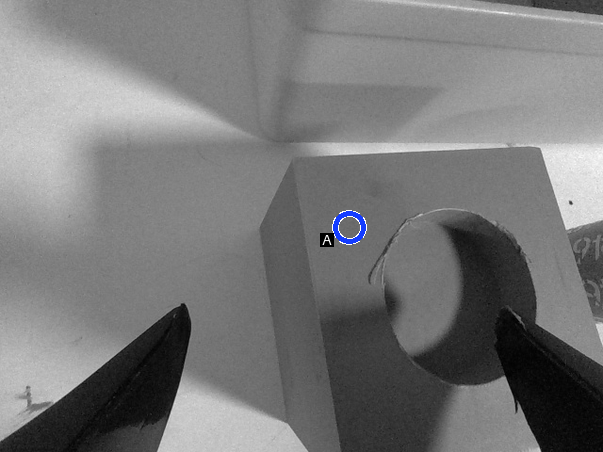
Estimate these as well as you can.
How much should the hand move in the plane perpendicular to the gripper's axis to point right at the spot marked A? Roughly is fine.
right 0 centimeters and up 2 centimeters
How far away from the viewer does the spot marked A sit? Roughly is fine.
about 10 centimeters
